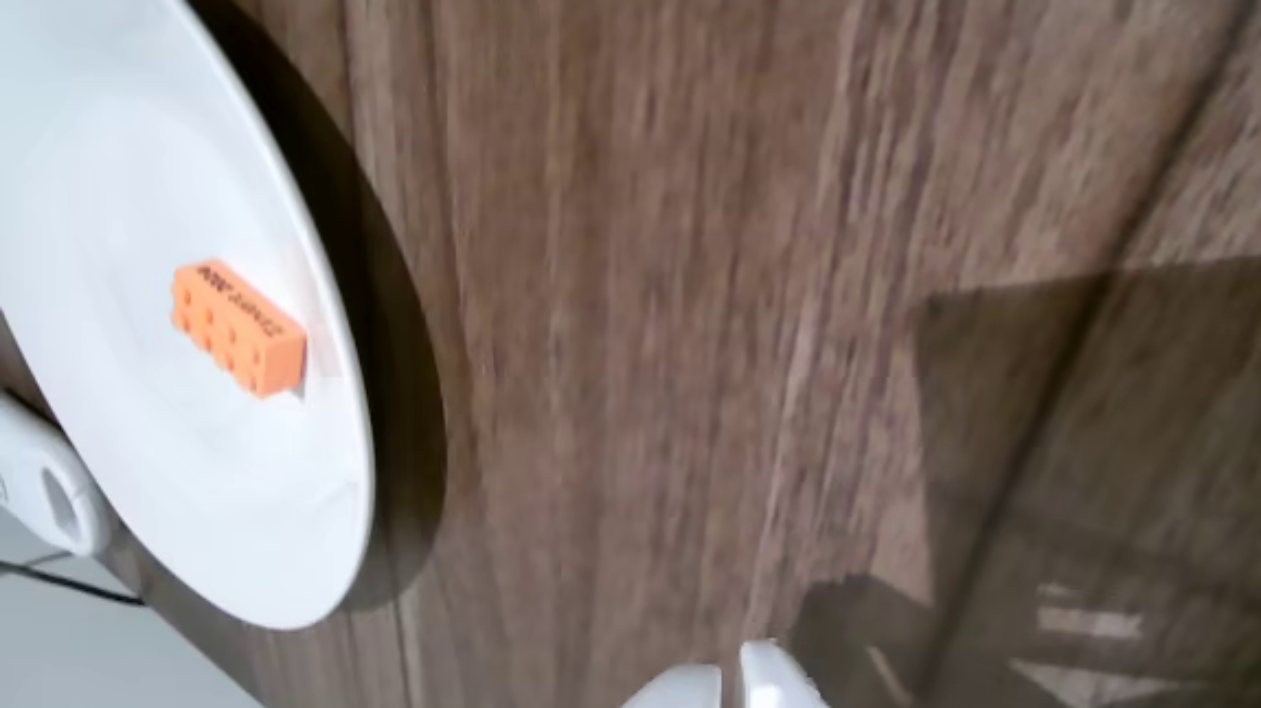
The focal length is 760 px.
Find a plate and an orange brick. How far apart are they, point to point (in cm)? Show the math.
Plate: pixel (143, 167), depth ≈ 20.8 cm
Orange brick: pixel (231, 321), depth ≈ 18.7 cm
Offset across the image ≈ 5.6 cm
Depth offset = 20.8 - 18.7 = 2.1 cm
Distance = √(offset across the image² + depth offset²) = √(5.6² + 2.1²) = 6.0 cm
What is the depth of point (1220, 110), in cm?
8.1
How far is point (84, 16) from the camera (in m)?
0.18
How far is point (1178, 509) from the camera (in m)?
0.10
